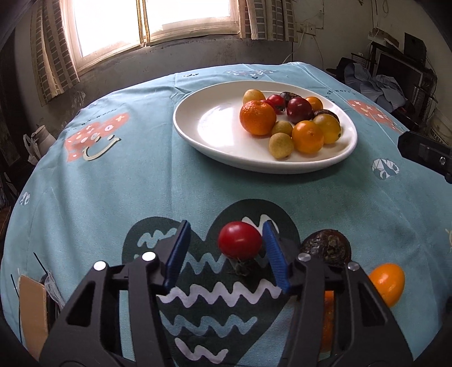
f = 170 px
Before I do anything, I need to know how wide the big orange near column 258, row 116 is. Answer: 4.3cm
